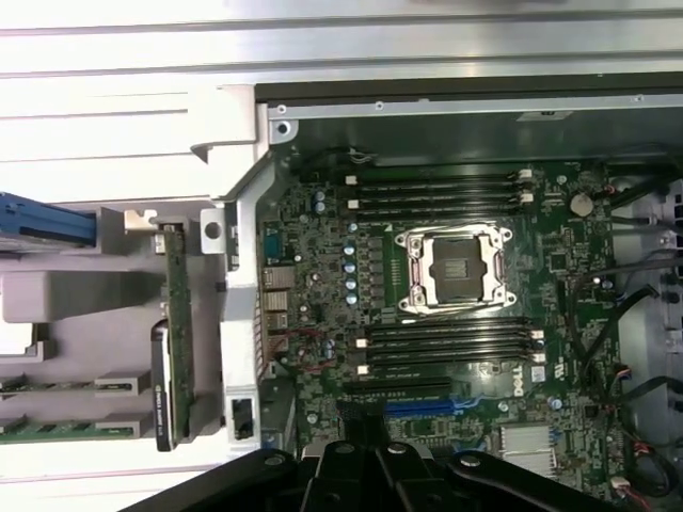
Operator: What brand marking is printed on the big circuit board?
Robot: It has the Dell logo printed in white.
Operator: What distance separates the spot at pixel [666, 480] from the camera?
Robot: 35.4 centimetres
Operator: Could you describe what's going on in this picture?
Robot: An open computer case with a green circuit board inside is seen from above, with a dark gripper reaching in from the bottom edge. Black cables run along the right side of the board. To the left, a light grey tray holds several computer parts, including upright green circuit boards and a blue item.
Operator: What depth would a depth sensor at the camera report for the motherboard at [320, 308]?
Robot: 35.5 centimetres
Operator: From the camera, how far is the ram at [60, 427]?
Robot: 35.2 centimetres
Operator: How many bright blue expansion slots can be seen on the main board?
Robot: Just one
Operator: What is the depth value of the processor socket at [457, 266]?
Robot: 36.0 centimetres
